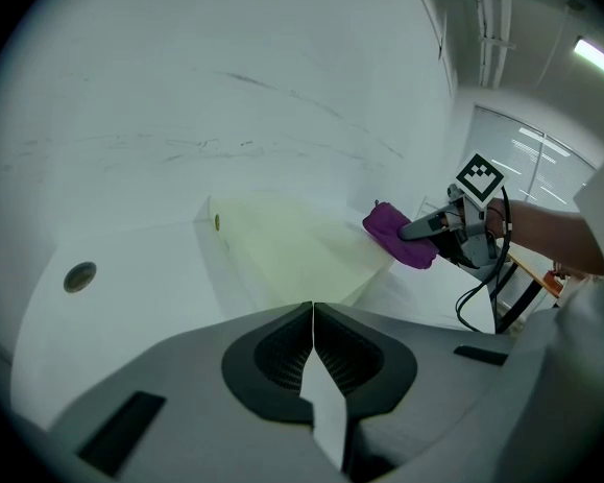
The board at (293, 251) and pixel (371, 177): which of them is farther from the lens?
That's pixel (371, 177).
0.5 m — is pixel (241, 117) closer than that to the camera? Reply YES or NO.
YES
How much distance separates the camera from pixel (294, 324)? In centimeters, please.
9.0 cm from the camera.
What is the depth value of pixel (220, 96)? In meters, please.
About 0.216 m from the camera.
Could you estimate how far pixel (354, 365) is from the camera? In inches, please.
The camera is 2.8 in from pixel (354, 365).
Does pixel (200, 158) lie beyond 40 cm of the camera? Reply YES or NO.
NO
